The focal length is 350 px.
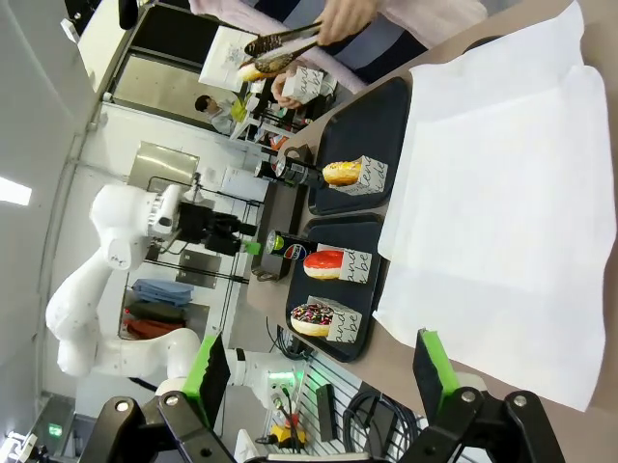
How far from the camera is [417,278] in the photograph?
44.4 cm

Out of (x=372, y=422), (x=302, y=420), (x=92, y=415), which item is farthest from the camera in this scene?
(x=92, y=415)

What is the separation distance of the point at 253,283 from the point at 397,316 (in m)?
0.67

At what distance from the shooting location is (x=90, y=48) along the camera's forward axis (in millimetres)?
3030

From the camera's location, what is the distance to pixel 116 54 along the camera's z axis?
3.58 meters

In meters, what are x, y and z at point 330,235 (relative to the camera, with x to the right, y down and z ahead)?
(0.053, -0.013, 0.698)

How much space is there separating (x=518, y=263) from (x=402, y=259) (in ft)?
0.63

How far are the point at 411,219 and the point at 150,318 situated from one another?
12.911 ft

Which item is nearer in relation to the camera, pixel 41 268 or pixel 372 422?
pixel 372 422

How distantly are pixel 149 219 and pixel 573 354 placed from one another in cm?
63.5

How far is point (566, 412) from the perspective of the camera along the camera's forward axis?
22.5 cm

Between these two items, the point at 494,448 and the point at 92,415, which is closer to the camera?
the point at 494,448

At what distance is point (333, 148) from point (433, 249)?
16.85 inches

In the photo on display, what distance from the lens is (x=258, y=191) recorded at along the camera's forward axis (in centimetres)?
407.5

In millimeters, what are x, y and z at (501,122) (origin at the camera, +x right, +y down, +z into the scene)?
(232, -141, 353)

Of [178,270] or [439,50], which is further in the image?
[178,270]

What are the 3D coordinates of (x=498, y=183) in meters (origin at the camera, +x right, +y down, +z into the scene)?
(0.217, -0.066, 0.348)

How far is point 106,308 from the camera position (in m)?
3.60

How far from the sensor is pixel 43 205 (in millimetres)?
2942

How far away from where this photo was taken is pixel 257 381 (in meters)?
0.98

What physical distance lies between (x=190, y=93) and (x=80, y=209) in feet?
6.50

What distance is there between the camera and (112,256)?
0.61 metres

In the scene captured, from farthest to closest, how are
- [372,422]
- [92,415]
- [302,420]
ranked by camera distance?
[92,415] → [302,420] → [372,422]
